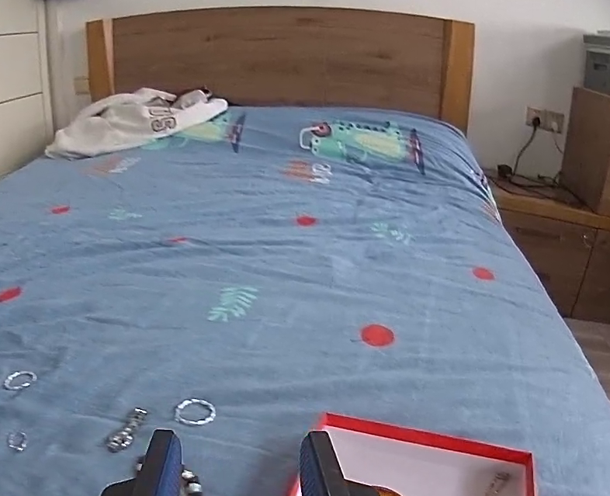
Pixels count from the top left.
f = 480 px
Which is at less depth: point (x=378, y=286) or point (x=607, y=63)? Between point (x=378, y=286) and point (x=607, y=63), the one that comes first in depth is point (x=378, y=286).
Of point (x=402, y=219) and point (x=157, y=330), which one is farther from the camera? Of point (x=157, y=330) and point (x=402, y=219), the one sitting further away is point (x=402, y=219).
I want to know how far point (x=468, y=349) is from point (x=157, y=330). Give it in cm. Straight-line distance, point (x=468, y=349) to point (x=157, y=330): 40.0 cm.
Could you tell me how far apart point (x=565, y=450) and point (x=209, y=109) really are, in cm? A straight line from point (x=565, y=450) to point (x=209, y=109) would be 144.2 cm long.
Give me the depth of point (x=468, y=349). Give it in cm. From where the picture was taken, point (x=468, y=349) is about 58.5 cm away.
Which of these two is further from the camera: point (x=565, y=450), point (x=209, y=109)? Of point (x=565, y=450) and point (x=209, y=109), the one farther from the camera is point (x=209, y=109).
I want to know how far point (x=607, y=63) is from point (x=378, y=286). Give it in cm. The actual distance between point (x=607, y=63) and point (x=378, y=286) is close to 146.6 cm.
